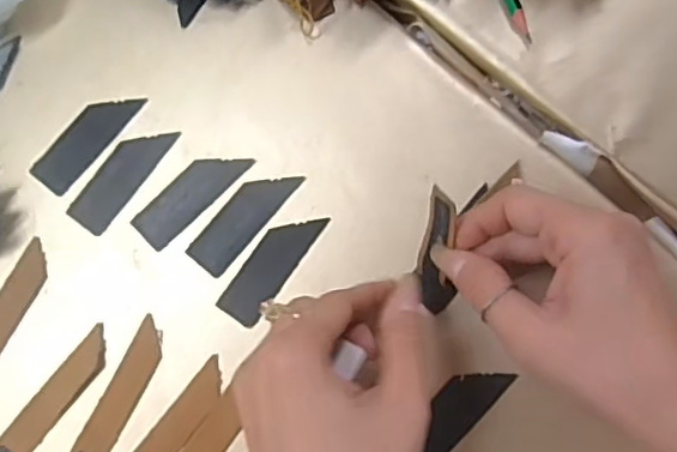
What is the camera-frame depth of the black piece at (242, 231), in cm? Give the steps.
Edges: (297, 177), (211, 275)
Real size across the line of sight ≈ 6.6 cm
Size in the image = sqrt((297 - 211)^2 + (275 - 177)^2) = 130 px
Focal length ≈ 700 px
Depth = focal length * real size / size in the image = 700 * 6.6 / 130 = 35.5 cm
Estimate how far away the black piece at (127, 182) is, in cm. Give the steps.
Edges: (171, 132), (91, 234)
Real size across the line of sight ≈ 6.7 cm
Size in the image = sqrt((171 - 91)^2 + (234 - 132)^2) = 130 px
Depth = focal length * real size / size in the image = 700 * 6.7 / 130 = 36.1 cm
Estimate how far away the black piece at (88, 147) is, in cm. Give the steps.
Edges: (139, 98), (51, 193)
Real size across the line of sight ≈ 6.7 cm
Size in the image = sqrt((139 - 51)^2 + (193 - 98)^2) = 129 px
Depth = focal length * real size / size in the image = 700 * 6.7 / 129 = 36.4 cm
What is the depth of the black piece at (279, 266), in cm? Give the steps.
Edges: (321, 218), (243, 326)
Real size across the line of sight ≈ 6.7 cm
Size in the image = sqrt((321 - 243)^2 + (326 - 218)^2) = 133 px
Depth = focal length * real size / size in the image = 700 * 6.7 / 133 = 35.3 cm
